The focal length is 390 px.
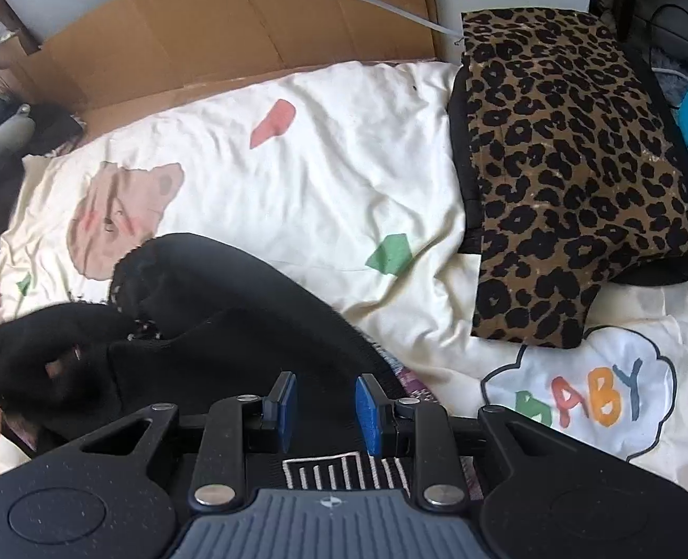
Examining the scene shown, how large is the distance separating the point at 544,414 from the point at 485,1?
0.443m

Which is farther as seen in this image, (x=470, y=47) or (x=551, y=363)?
(x=470, y=47)

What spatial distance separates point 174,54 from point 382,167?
442mm

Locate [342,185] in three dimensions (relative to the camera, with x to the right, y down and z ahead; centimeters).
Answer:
(-0.1, -9.2, 37.4)

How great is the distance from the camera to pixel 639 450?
0.708 feet

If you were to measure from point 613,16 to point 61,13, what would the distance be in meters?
0.981

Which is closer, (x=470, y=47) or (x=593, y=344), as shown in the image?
(x=593, y=344)

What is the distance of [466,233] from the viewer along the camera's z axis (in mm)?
321

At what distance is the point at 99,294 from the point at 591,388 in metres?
0.519

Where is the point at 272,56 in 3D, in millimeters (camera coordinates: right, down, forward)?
(-105, -334, 507)

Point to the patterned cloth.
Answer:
[410, 385]

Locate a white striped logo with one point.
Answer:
(337,474)

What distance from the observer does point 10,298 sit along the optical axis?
1.520 ft

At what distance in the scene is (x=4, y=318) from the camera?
0.448 meters

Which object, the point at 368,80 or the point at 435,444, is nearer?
the point at 435,444

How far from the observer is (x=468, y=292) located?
30.2cm

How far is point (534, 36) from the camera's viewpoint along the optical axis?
0.302 m

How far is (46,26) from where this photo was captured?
472 mm

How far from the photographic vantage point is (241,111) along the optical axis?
0.479m
